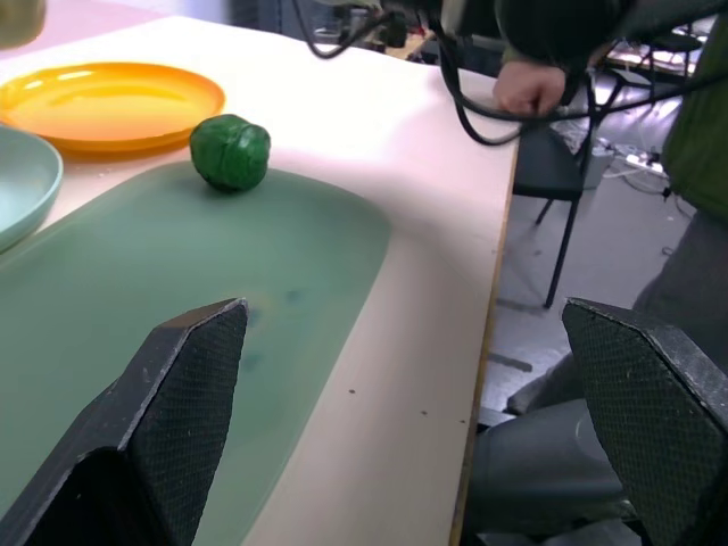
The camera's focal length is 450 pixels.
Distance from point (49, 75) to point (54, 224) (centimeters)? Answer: Approximately 24.7 centimeters
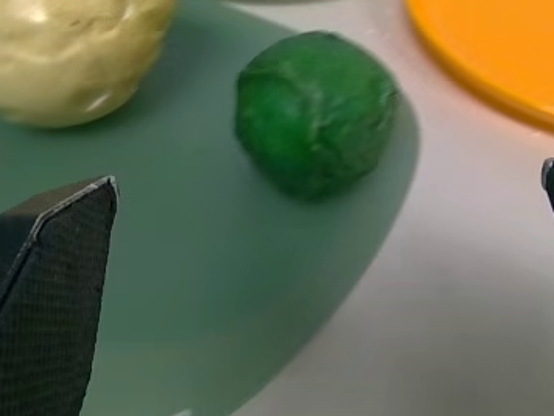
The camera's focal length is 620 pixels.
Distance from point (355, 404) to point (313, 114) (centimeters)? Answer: Approximately 8.7 centimeters
